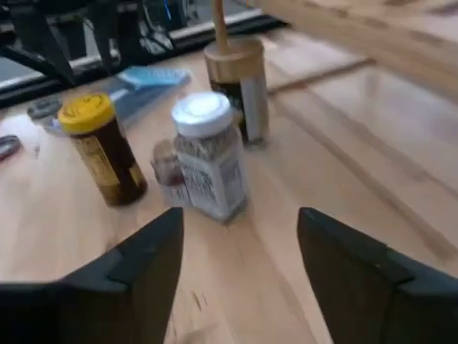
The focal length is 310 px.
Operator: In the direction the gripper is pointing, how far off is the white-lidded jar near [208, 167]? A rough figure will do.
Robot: Approximately 0.13 m.
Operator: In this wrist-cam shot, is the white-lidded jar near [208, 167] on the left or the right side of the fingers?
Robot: Left.
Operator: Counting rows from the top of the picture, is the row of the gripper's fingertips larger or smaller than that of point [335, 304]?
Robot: Smaller.
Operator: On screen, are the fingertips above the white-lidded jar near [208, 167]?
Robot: No.
